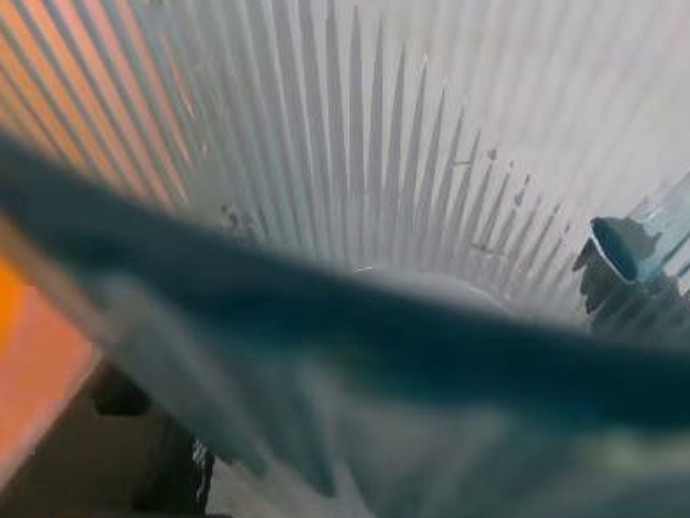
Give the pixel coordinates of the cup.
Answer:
[478,250]

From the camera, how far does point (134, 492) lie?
6.9cm

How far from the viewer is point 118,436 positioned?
0.076 meters

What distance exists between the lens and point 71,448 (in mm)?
73

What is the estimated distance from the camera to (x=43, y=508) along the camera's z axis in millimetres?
66
